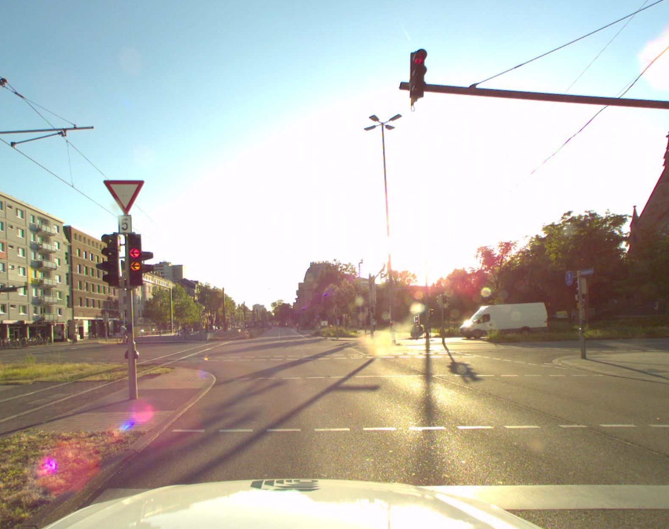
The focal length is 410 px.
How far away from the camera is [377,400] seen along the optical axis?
808cm

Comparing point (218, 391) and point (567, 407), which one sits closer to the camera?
point (567, 407)

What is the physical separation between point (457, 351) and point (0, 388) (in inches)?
734

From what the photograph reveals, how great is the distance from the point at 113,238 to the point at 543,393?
9.57 m

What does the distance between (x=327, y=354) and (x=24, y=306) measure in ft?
189

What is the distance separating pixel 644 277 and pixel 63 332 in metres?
81.5

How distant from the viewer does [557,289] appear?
194 feet

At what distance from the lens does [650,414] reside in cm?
713

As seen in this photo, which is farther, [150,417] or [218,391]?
[218,391]

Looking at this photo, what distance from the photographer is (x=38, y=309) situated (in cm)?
5823

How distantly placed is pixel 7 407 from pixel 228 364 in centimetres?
848

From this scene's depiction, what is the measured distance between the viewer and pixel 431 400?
26.4 ft

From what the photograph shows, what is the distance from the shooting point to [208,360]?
1764 centimetres

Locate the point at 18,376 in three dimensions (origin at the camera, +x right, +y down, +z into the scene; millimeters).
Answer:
(-9932, 3405, 11392)

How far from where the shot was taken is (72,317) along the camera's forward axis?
68062 millimetres

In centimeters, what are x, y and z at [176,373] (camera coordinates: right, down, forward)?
(-522, 350, 1259)

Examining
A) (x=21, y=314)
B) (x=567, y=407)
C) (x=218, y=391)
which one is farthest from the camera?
(x=21, y=314)

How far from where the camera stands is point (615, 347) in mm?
22719

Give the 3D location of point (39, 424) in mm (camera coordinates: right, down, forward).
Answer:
(-4777, 2510, 5801)

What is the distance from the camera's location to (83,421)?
5954mm

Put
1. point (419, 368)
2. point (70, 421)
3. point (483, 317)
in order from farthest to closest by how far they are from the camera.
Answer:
point (483, 317), point (419, 368), point (70, 421)

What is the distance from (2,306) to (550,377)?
211 ft

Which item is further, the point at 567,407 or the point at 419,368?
the point at 419,368
